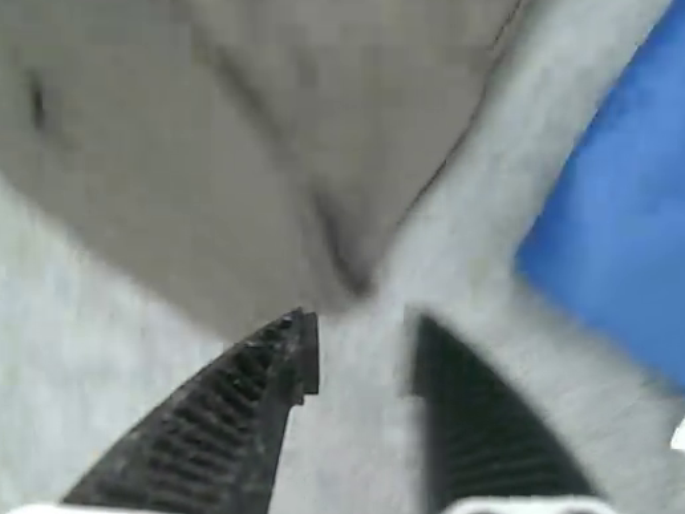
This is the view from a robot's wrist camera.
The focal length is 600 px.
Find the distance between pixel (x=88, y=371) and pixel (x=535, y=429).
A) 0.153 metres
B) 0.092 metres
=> A
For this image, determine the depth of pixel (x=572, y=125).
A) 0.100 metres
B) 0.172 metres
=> B
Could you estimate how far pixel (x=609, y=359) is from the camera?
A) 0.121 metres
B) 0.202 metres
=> B
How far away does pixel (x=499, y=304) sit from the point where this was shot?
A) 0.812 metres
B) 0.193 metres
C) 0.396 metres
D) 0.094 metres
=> B
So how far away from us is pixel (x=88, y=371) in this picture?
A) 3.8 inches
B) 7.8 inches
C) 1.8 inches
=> B
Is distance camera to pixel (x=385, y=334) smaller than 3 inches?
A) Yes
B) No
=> B
